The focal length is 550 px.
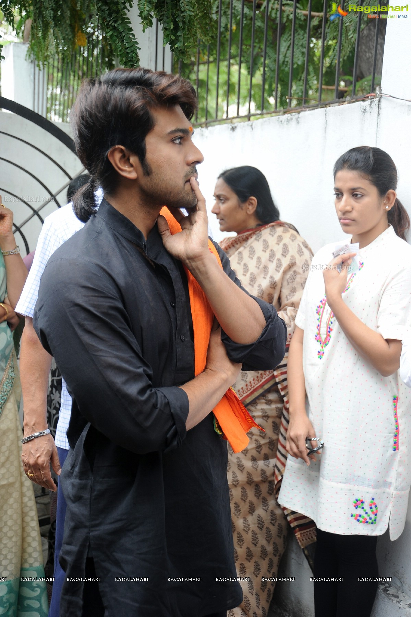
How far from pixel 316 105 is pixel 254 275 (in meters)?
0.94

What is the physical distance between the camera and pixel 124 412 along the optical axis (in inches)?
45.2

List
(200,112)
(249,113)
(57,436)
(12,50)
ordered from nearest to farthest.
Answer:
(57,436) < (249,113) < (200,112) < (12,50)

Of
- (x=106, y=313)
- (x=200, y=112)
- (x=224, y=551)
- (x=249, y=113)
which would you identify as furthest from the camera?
(x=200, y=112)

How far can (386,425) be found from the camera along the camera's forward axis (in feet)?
6.79

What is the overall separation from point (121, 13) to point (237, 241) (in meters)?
1.23

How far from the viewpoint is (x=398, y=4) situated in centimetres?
229

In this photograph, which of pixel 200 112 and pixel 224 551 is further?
pixel 200 112

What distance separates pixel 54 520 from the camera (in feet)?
9.14

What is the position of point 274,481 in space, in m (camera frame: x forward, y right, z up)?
(2.69, 0.34, -0.85)

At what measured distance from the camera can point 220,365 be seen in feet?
4.60

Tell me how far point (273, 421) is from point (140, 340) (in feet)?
5.11

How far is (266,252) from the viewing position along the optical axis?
108 inches

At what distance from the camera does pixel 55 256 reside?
126 cm

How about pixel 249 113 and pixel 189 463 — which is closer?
pixel 189 463

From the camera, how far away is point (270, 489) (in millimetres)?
2697

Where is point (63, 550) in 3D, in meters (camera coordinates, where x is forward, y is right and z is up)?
(1.30, -0.34, -0.57)

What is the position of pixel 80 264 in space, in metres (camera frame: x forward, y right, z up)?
(1.20, -0.27, 0.10)

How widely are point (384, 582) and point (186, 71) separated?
3.75 m

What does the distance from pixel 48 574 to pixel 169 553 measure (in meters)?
1.95

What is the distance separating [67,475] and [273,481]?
5.10ft

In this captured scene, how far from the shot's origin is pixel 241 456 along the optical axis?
104 inches

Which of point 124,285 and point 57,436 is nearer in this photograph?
point 124,285
